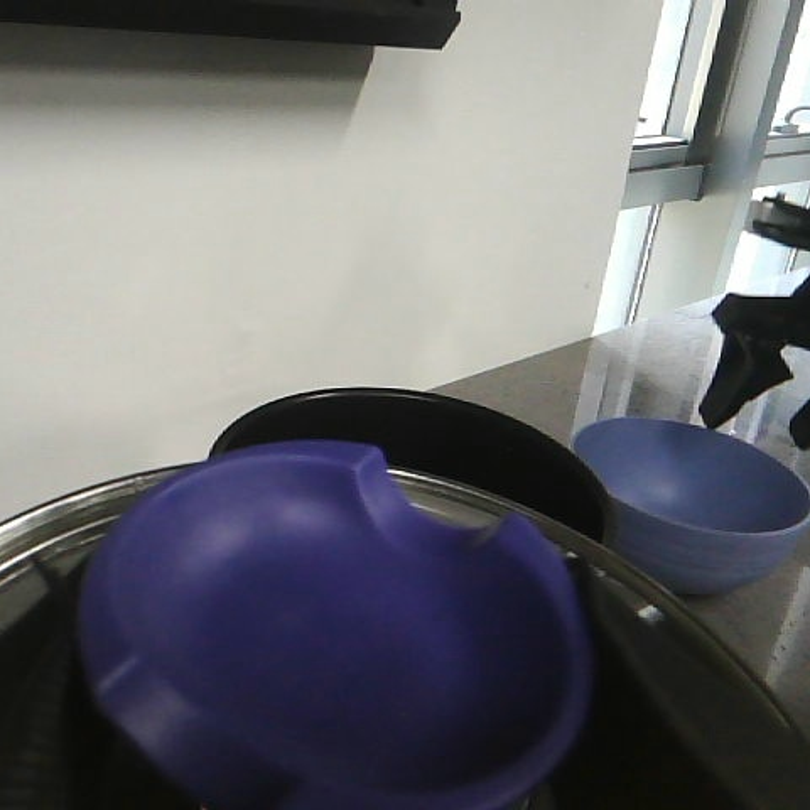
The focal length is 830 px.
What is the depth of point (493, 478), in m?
0.440
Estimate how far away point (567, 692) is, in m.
0.090
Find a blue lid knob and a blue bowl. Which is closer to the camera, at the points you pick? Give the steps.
Blue lid knob: at (329, 633), depth ≈ 10.5 cm
Blue bowl: at (692, 496), depth ≈ 59.1 cm
Compare the depths: 10.5 < 59.1
Closer to the camera: blue lid knob
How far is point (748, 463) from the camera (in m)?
0.582
